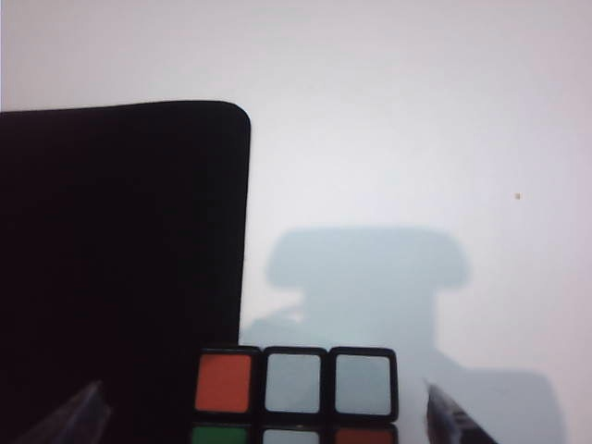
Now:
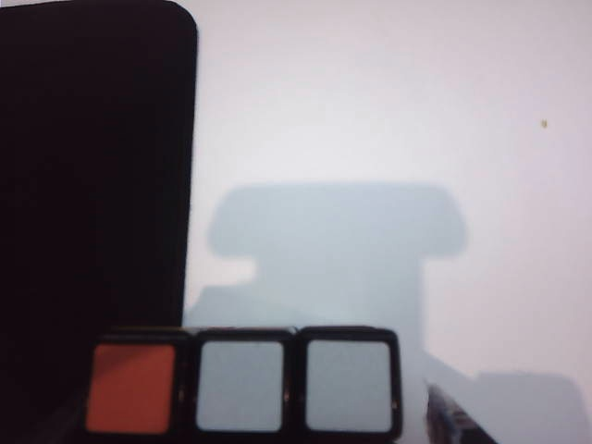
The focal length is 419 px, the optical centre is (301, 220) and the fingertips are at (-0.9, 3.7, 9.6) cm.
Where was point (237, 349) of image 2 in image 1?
[290, 359]
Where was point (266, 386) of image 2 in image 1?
[310, 384]
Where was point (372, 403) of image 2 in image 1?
[378, 396]
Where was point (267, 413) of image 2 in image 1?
[310, 401]
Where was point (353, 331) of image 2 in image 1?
[366, 350]
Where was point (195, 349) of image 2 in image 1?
[264, 358]
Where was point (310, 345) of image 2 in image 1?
[337, 358]
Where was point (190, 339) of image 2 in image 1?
[260, 352]
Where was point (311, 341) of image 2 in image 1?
[338, 355]
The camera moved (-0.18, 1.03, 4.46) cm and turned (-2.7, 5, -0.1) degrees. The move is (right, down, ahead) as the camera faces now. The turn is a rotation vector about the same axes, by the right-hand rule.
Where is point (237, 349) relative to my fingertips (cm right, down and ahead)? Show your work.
Same point in image 1: (290, 359)
Lens distortion: small, but the point shifts too little to triangulate reliably
Depth by eye ≈ 8.0 cm
Right of the camera = (x - centre x) × depth / focal length = (237 - 301) × 8.0 / 419 = -1.2 cm
Down from the camera = (y - centre y) × depth / focal length = (349 - 220) × 8.0 / 419 = 2.5 cm
Offset = (right, down, depth) - fingertips = (-1.2, 2.5, 8.0) - (-0.9, 3.7, 9.6) = (-0.3, -1.2, -1.6) cm
Would closing now pinch that exact spot? no
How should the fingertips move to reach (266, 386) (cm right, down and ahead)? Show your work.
Same point in image 1: (310, 384)
Lens distortion: small
Corrected for the turn = (310, 384) rotated by (2.7, -5, 0.1) degrees = (273, 362)
Disparity in y = 362 - 386 = -24 px
Pixels from centre = 362 - 220 = 142 px
Depth = (focal length × move down - pixels from centre × move ahead) / disparity = (419 × 1.03 - 142 × 4.46) / (-24) = (431.57 - 633.32) / (-24) = -201.75 / (-24) = 8.4 cm
Right of the camera = (x - centre x) × depth / focal length = (266 - 301) × 8.4 / 419 = -0.7 cm
Down from the camera = (y - centre y) × depth / focal length = (386 - 220) × 8.4 / 419 = 3.3 cm
Offset = (right, down, depth) - fingertips = (-0.7, 3.3, 8.4) - (-0.9, 3.7, 9.6) = (0.2, -0.4, -1.2) cm
Would closing now pinch that exact spot? yes
